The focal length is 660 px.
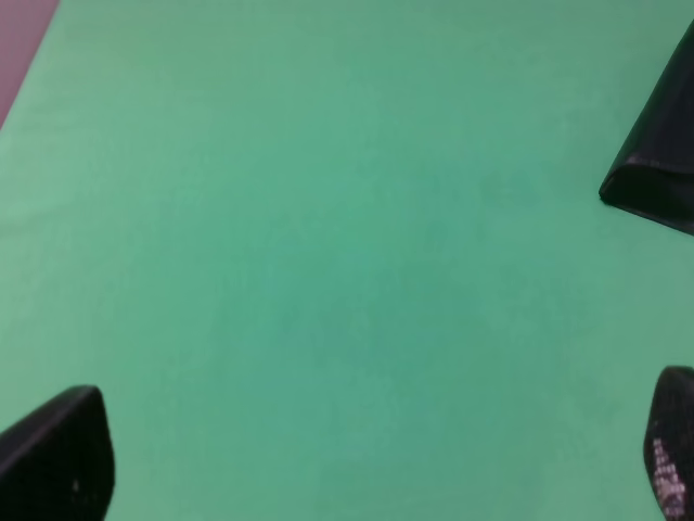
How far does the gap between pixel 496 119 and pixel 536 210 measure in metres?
0.082

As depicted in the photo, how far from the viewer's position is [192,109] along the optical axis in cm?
47.3

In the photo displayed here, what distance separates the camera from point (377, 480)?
1.125 ft

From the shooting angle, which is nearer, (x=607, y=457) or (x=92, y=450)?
(x=92, y=450)

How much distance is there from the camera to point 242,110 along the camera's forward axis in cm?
47.4

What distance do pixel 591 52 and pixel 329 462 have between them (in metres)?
0.373

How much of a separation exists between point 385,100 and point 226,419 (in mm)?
257

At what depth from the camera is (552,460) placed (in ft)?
1.148

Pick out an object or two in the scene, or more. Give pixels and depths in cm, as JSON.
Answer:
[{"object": "black case", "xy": [656, 152], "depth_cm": 40.8}]

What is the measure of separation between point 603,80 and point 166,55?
1.080 ft

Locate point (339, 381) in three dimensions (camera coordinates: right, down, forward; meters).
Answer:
(-0.007, 0.066, 0.370)

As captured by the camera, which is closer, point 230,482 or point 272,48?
point 230,482

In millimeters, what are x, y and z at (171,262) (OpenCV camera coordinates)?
(-112, -1, 408)

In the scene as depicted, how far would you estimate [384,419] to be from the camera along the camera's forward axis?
35.9 centimetres

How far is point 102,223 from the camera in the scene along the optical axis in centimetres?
42.2

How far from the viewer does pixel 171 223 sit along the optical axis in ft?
1.389

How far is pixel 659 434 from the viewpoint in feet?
0.391

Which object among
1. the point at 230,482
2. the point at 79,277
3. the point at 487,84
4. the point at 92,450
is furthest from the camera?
the point at 487,84
